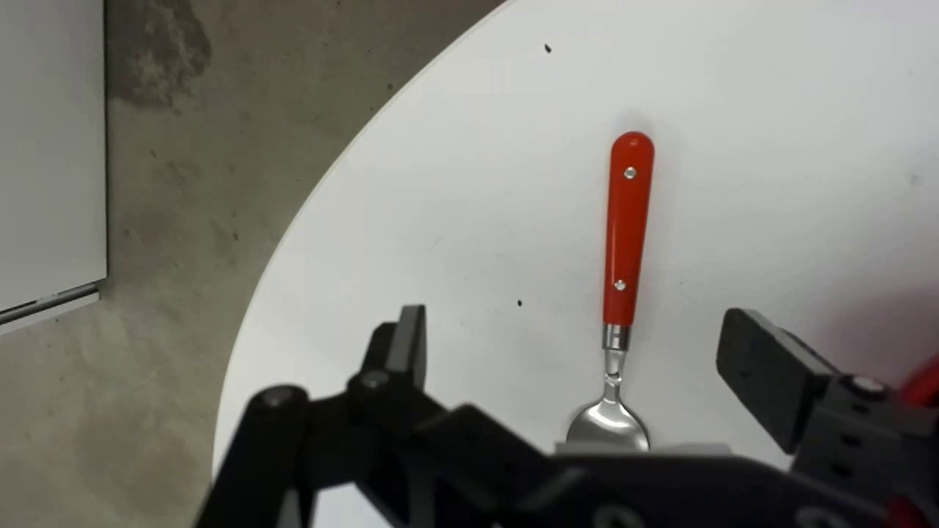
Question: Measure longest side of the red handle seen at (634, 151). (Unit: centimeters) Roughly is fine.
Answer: 9 centimeters

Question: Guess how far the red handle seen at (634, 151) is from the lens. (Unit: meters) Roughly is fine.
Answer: 0.23 meters

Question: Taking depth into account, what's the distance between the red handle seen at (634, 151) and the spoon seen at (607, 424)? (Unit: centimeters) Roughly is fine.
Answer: 14 centimeters

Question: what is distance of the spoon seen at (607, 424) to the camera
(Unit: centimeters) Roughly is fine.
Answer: 27 centimeters

